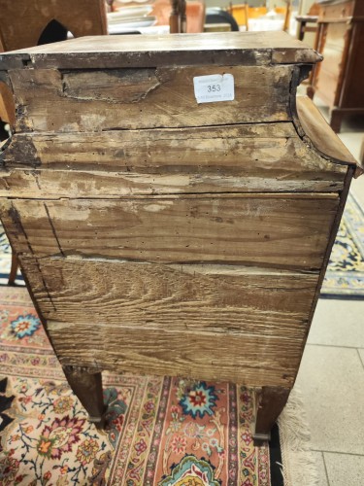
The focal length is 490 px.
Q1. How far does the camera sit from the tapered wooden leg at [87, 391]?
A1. 0.944 m

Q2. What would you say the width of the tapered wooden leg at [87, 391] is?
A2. 0.052 m

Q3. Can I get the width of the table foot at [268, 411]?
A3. 0.044 m

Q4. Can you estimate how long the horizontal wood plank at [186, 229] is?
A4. 0.441 m

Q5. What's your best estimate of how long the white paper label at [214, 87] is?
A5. 0.049 m

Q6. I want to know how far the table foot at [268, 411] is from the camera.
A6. 0.901 m

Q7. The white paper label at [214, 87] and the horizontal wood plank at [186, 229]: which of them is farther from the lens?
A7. The horizontal wood plank

